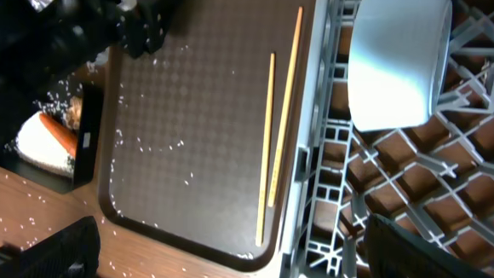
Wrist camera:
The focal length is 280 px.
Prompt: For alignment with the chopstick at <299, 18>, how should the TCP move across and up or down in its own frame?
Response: 2.9 inches to the right, 2.5 inches up

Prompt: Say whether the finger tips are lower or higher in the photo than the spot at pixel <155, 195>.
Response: lower

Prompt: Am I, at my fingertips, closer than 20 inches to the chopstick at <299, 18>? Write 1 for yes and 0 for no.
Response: 1

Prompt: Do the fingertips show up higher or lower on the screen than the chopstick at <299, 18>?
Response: lower

